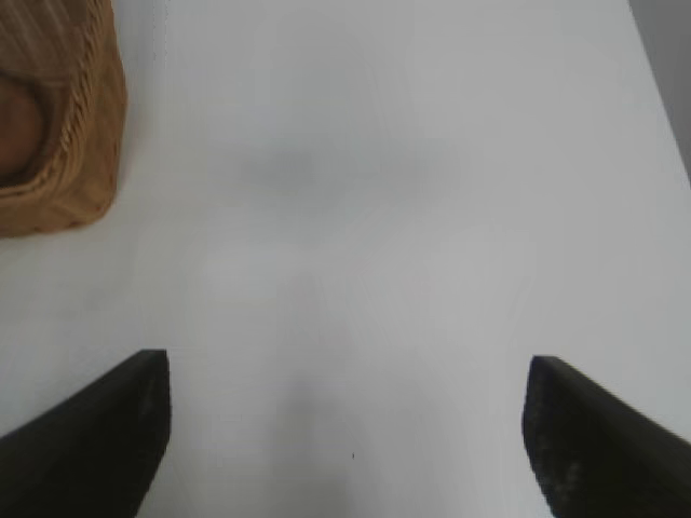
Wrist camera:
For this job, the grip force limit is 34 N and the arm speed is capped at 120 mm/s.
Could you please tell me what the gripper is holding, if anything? Nothing; it's empty.
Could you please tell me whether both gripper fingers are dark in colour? Yes, both gripper fingers are dark.
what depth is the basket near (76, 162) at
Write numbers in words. thirty-three centimetres
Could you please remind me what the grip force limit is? 34 N
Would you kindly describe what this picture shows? A brown woven basket with a rounded, reddish-brown object inside sits at the upper left of a mostly bare, pale surface, with two dark gripper fingers at the lower corners.
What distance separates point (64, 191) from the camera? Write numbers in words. thirty-three centimetres
